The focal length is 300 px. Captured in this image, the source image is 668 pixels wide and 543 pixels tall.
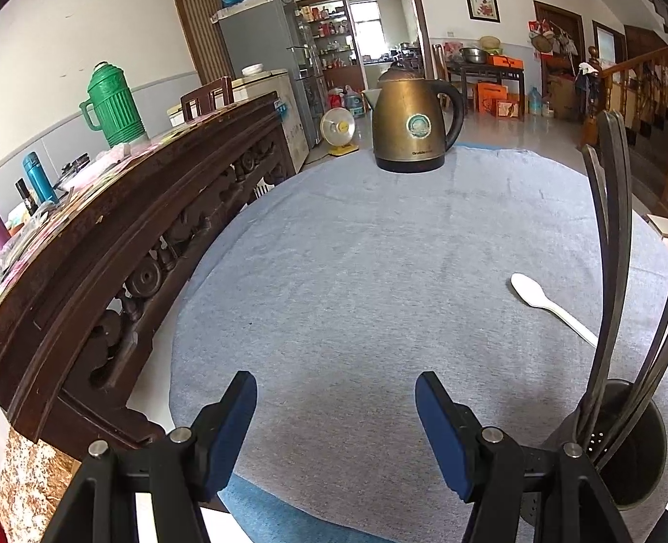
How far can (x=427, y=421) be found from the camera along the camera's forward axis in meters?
0.093

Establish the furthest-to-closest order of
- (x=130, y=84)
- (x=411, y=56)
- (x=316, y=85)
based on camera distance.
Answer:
1. (x=411, y=56)
2. (x=316, y=85)
3. (x=130, y=84)

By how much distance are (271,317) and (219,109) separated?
0.769 meters

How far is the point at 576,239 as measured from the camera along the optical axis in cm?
33.7

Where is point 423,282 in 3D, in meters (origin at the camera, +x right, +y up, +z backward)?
(0.104, -0.012, -0.334)

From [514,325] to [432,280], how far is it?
0.109 meters

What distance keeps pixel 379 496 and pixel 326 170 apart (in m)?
0.631

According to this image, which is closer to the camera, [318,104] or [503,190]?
[503,190]

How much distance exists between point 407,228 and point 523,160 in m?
0.424

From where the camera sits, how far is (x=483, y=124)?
2.832 m

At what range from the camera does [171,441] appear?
0.213 feet

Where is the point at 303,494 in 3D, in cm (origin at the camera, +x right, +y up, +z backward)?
(-2.4, -17.0, -18.0)

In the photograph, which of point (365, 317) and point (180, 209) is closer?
point (365, 317)

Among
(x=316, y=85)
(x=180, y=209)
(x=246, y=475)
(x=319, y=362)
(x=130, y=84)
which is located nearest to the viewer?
(x=246, y=475)

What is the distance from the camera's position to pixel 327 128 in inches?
91.99

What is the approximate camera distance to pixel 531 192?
45.0 centimetres

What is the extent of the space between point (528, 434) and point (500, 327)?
0.116 meters

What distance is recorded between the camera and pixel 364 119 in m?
3.394

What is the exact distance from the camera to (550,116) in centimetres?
308.2

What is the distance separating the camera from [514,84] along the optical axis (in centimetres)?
288.9

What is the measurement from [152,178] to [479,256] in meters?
0.469

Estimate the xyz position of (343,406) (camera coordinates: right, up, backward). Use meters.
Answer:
(0.008, -0.116, -0.237)

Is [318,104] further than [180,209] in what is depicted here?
Yes
